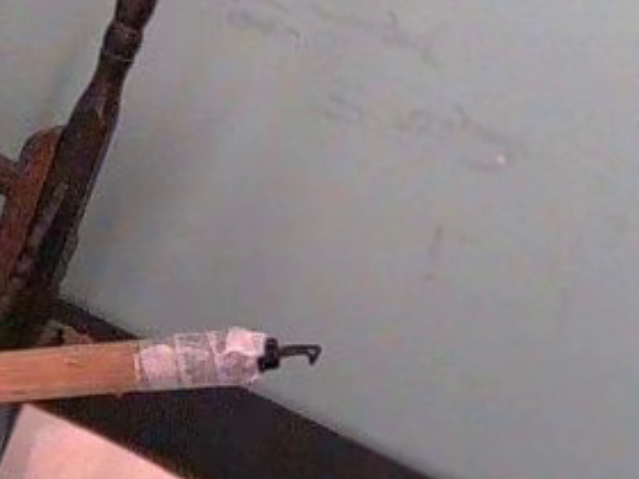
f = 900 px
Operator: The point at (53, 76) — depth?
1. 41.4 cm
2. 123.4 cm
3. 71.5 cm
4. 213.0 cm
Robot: 1
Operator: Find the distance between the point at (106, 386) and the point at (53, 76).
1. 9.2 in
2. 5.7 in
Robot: 1
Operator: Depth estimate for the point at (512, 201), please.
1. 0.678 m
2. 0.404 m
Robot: 2
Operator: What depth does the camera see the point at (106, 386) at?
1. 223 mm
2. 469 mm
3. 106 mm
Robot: 1
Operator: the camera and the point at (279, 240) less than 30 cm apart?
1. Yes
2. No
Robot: 2
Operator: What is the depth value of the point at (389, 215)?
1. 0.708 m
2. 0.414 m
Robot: 2
